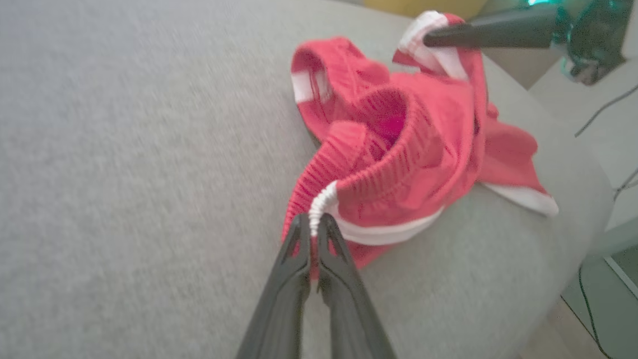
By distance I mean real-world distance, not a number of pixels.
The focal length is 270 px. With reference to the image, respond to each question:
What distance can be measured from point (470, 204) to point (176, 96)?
242 millimetres

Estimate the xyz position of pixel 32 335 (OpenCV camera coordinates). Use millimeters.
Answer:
(-102, 55, 85)

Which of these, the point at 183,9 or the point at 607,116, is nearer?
the point at 183,9

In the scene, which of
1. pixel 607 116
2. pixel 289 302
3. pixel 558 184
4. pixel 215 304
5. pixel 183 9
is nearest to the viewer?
pixel 289 302

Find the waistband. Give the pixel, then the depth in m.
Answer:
[346, 174], 0.115 m

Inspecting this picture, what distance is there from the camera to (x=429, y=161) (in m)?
0.127

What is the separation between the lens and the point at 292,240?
8.8 centimetres

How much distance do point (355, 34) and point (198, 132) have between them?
0.266 meters

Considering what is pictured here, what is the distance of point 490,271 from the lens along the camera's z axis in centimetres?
21.0

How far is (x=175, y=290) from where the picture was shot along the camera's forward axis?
0.367 feet

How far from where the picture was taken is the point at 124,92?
0.158m

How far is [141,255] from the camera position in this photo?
113 mm

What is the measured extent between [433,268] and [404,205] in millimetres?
90

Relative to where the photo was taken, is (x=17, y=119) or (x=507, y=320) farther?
(x=507, y=320)

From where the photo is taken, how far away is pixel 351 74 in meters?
0.154

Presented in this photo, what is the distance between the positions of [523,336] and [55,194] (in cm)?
30.5

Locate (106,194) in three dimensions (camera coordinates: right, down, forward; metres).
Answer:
(-0.098, 0.007, 0.121)

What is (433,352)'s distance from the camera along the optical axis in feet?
0.504
